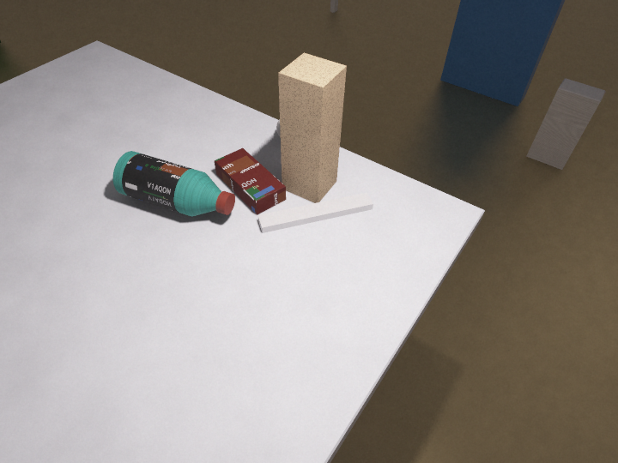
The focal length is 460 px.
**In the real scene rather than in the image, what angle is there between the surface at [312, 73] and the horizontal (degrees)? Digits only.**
0

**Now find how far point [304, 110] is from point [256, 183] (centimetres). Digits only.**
13.9

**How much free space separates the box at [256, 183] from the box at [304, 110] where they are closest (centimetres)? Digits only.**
0.9

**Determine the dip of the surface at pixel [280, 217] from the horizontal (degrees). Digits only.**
0

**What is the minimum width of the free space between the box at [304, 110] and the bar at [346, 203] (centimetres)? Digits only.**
0.7

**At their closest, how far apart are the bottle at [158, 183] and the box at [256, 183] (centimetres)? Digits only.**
2.0

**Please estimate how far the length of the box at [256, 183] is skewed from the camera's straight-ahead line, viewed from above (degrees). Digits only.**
40

